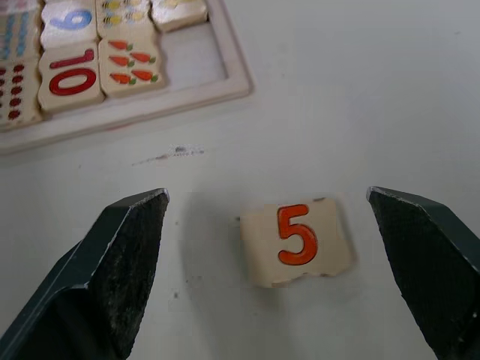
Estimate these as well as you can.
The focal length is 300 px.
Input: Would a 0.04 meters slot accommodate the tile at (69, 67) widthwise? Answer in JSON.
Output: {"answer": true}
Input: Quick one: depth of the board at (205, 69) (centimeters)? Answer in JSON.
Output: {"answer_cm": 13.9}
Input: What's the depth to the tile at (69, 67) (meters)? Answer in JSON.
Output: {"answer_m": 0.137}
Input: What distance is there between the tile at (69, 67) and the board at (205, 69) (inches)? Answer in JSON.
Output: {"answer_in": 2.5}
